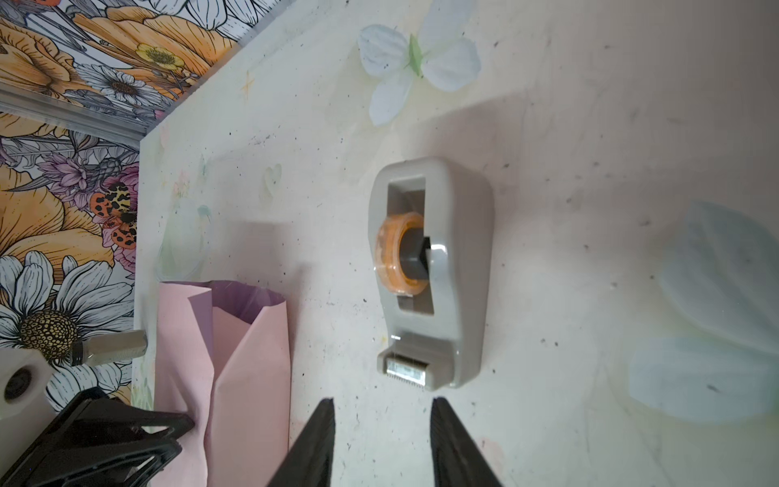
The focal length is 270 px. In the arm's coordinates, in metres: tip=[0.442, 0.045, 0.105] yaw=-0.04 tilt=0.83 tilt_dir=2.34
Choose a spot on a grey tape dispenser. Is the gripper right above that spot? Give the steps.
Grey tape dispenser: at (431, 274)
Going straight down, the gripper lands at: (449, 369)
Gap right in the image: about -0.004 m
Gap up in the image: about 0.046 m
Image right, in the arm's axes = (cos(yaw), sin(yaw)) = (cos(-0.04), sin(-0.04)) = (0.999, -0.040)
Image up, in the arm's axes = (-sin(yaw), cos(yaw)) = (0.040, 0.999)
Move = gap right * image right + gap up * image up = -0.004 * (0.999, -0.040) + 0.046 * (0.040, 0.999) = (-0.002, 0.046) m
Target = tip + move = (0.442, 0.045) + (-0.002, 0.046) = (0.440, 0.091) m
Distance to move = sqrt((-0.002)^2 + 0.046^2) = 0.046 m
Lined up (within 0.02 m)? 0.046 >= 0.02, so no
